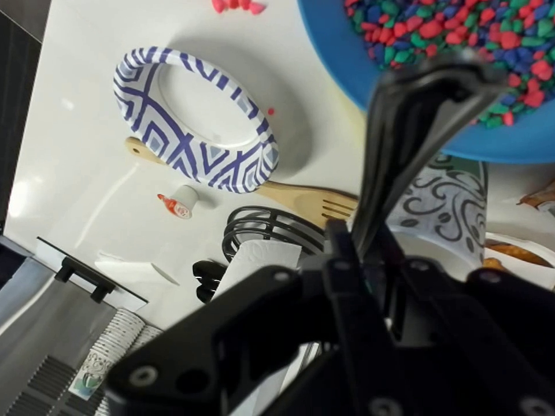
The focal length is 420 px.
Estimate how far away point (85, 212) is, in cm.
73.3
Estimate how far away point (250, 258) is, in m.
0.457
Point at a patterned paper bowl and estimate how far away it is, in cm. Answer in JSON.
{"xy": [232, 168], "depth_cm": 40.2}
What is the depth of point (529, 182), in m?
0.294
